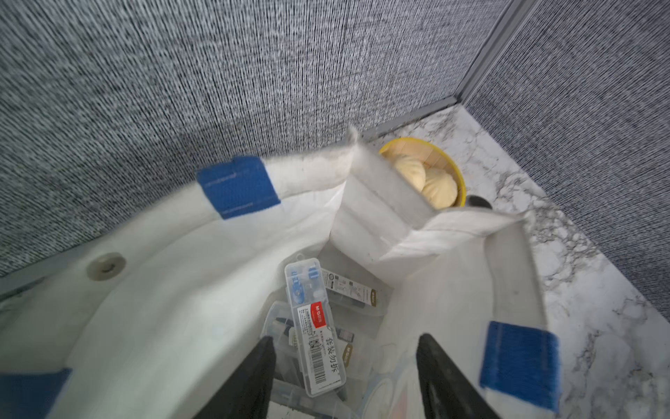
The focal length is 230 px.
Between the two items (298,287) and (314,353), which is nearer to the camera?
(314,353)

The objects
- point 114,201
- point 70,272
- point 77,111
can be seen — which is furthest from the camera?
point 114,201

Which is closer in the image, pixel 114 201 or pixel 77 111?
pixel 77 111

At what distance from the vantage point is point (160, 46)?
21.6 centimetres

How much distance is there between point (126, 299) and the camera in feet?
0.407

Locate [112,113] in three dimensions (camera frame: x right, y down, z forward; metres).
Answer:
(-0.231, -0.094, 0.235)

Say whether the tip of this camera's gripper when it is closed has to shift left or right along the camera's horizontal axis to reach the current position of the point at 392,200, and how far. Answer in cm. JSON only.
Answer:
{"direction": "right", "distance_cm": 3.5}

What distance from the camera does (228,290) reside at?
7.93 inches

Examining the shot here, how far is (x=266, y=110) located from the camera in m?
0.333

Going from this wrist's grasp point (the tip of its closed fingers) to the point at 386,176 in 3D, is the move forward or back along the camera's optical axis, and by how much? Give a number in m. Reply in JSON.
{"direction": "forward", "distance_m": 0.059}

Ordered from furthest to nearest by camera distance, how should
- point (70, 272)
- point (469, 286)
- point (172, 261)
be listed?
1. point (469, 286)
2. point (172, 261)
3. point (70, 272)

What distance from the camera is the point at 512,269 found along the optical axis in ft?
0.510

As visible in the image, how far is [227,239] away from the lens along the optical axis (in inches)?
6.15

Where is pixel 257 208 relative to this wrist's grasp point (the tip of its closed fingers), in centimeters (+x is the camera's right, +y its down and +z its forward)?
(-5.5, -5.3, 5.6)

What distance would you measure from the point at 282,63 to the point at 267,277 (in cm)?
24.5

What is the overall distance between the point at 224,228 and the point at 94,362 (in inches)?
3.26

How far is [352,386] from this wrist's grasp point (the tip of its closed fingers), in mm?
197

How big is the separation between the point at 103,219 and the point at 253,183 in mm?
316

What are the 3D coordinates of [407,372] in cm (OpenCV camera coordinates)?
(5.6, 12.8, 20.2)

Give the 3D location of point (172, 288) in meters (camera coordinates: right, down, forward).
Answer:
(-0.108, 0.045, 0.150)

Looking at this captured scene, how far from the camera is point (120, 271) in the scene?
0.378 feet

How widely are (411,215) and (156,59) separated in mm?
270

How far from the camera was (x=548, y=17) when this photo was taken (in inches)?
17.96

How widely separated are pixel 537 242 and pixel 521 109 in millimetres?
304

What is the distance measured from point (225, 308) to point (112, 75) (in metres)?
0.223

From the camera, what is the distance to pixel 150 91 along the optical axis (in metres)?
0.238

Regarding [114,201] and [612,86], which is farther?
[612,86]
